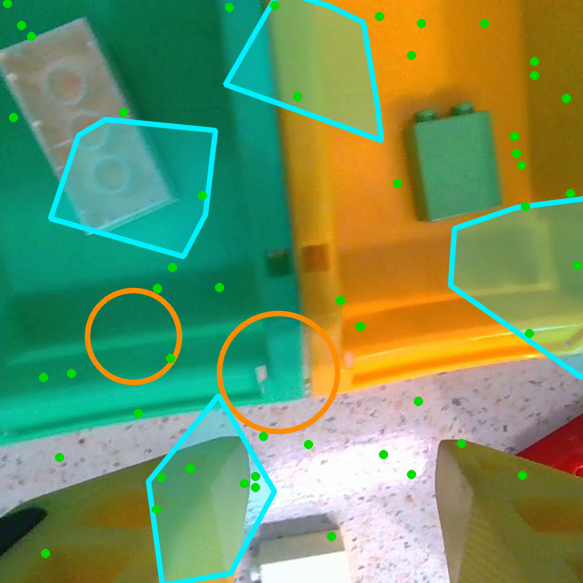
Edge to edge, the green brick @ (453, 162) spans 3.5 centimetres.
